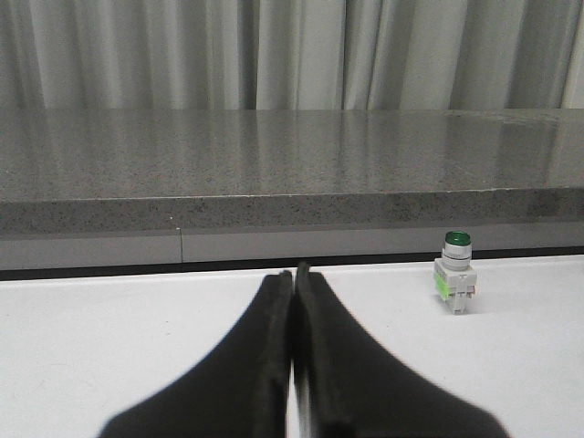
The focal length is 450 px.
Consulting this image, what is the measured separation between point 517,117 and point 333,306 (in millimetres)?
1075

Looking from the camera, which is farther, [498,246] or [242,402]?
[498,246]

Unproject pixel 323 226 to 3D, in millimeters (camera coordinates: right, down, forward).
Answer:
(37, 34, 539)

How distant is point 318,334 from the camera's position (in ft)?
0.281

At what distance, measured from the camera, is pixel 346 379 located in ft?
0.226

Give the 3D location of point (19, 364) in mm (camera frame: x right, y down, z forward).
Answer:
(-232, 141, 382)

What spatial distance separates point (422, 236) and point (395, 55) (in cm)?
69.4

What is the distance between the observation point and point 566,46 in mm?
1124

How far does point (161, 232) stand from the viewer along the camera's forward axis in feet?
1.701

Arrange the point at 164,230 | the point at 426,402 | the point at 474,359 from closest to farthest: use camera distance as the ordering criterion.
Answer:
the point at 426,402, the point at 474,359, the point at 164,230

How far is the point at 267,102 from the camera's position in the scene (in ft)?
3.590

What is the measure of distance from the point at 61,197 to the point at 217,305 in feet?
0.682

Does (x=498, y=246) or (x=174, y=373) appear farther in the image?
(x=498, y=246)

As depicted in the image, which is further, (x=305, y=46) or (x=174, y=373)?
(x=305, y=46)

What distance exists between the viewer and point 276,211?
0.515 metres

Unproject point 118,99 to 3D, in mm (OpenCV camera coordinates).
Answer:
(-412, -235, 1062)

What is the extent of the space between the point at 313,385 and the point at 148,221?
0.458 m

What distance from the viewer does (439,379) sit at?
1.231ft

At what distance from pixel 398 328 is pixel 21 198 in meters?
0.418

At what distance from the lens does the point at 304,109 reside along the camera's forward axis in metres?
1.104

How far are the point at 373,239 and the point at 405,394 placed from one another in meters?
0.500

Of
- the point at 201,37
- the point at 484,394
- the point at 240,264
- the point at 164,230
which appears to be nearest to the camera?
the point at 484,394

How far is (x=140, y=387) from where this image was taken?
0.361 meters
